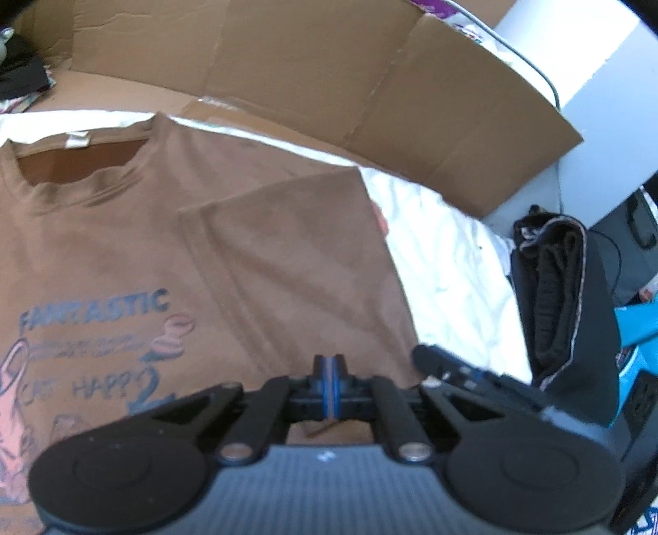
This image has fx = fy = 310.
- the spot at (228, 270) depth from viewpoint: 18.0 cm
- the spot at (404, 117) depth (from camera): 34.0 cm
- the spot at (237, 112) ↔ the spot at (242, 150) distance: 17.1 cm
